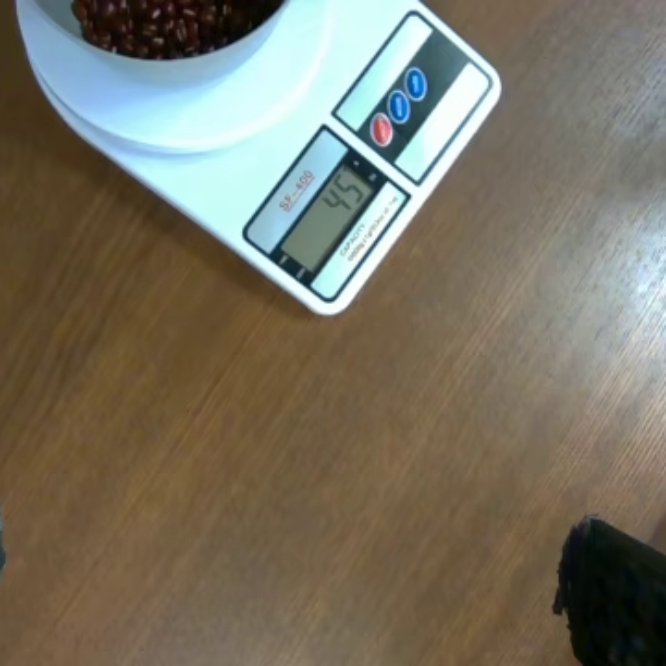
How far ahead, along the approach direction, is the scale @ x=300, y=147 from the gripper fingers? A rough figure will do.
The scale is 23 centimeters ahead.
